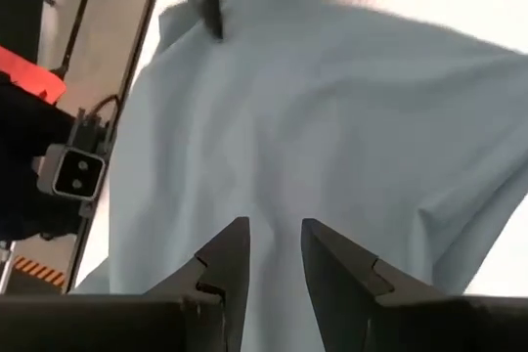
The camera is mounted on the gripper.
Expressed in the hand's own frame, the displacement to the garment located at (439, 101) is 11.3 centimeters to the right, 3.1 centimeters up and 10.9 centimeters forward.
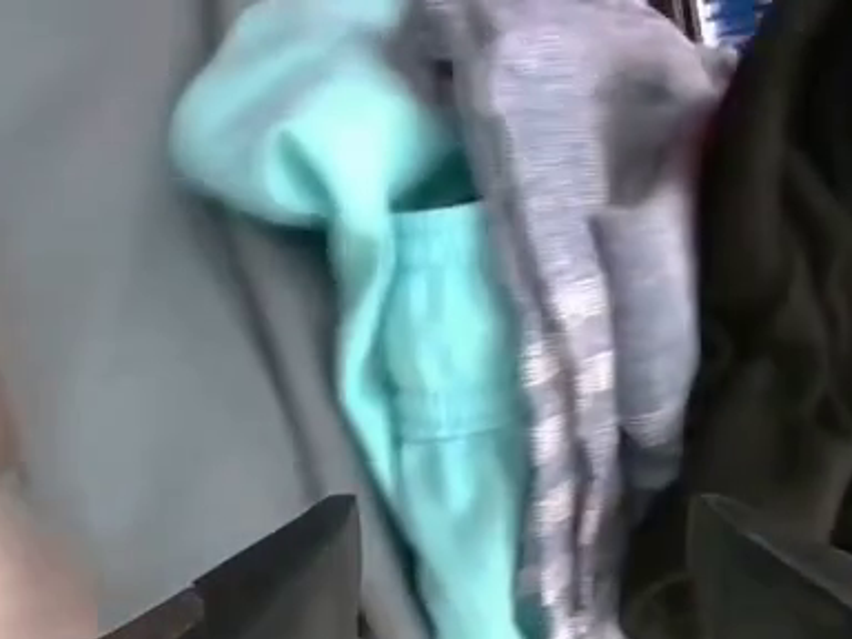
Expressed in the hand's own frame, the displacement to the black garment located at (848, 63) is 8.8 centimeters to the right, 7.6 centimeters up and 10.2 centimeters forward.
